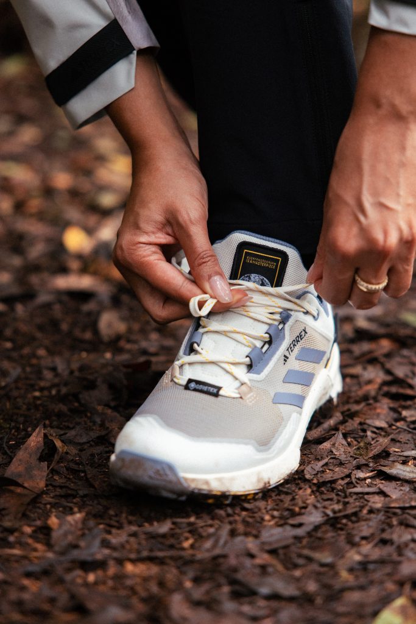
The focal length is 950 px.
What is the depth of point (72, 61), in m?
0.597
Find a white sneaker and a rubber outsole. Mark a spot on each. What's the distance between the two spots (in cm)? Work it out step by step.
White sneaker: pixel (237, 383), depth ~ 55.8 cm
Rubber outsole: pixel (229, 482), depth ~ 52.3 cm
Gap in the image plane ~ 5.2 cm
Depth gap = 55.8 - 52.3 = 3.5 cm
Total distance = sqrt(gap in the image plane**2 + depth gap**2) = sqrt(5.2**2 + 3.5**2) = 6.3 cm
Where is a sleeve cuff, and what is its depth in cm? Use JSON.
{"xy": [101, 93], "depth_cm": 59.8}
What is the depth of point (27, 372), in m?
0.711
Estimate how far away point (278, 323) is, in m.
0.586
